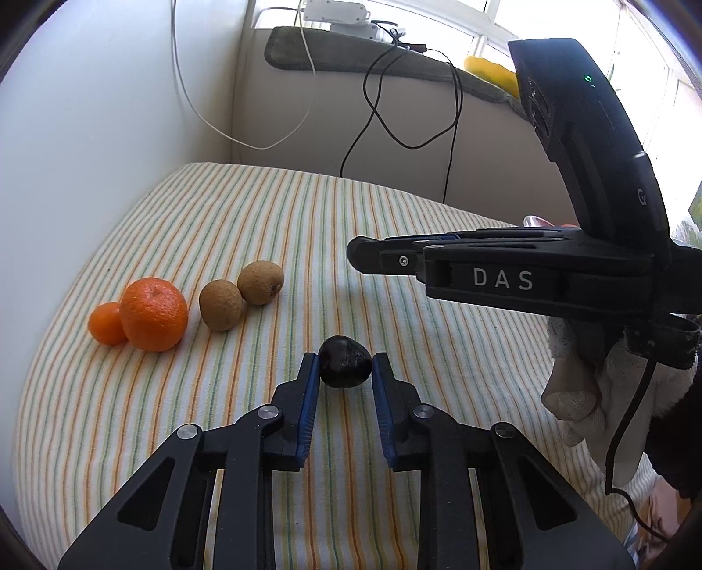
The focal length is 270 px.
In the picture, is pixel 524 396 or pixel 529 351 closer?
pixel 524 396

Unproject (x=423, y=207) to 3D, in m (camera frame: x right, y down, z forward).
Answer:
(0.086, -0.093, 0.280)

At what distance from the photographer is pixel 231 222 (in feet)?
0.649

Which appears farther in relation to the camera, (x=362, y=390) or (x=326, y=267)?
(x=326, y=267)

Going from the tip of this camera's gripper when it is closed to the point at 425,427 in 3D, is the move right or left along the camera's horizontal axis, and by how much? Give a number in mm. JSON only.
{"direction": "right", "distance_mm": 23}

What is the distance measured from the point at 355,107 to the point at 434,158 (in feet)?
0.569

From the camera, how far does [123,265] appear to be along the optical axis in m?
0.146

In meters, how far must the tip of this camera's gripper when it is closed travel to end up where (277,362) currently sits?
0.035

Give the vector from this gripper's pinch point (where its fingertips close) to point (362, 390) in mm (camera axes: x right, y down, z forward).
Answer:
(9, 16, 2)

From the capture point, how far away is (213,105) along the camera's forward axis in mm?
290

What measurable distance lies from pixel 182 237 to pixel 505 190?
23.07 inches

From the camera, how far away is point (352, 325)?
16.1cm

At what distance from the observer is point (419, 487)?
0.100 m

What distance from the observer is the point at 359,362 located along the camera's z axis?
110 mm

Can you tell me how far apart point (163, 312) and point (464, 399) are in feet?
0.552

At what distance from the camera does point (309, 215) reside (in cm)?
22.3

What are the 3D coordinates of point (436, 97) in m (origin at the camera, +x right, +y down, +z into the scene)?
(0.152, -0.326, 0.349)

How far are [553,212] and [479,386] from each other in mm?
619

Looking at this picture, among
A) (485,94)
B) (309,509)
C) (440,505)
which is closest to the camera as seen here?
(440,505)

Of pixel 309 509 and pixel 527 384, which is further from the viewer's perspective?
pixel 527 384

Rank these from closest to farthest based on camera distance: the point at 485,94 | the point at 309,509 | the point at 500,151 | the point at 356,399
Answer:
1. the point at 309,509
2. the point at 356,399
3. the point at 485,94
4. the point at 500,151

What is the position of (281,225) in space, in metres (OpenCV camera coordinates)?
(-0.051, -0.052, 0.207)

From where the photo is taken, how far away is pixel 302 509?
0.085 m

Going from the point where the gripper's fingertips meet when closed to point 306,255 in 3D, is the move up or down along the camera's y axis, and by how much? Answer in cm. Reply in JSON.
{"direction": "up", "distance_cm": 6.0}

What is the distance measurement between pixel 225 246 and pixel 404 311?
5.28 inches

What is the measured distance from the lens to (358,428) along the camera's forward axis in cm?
11.7

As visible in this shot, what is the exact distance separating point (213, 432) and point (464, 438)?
0.074 meters
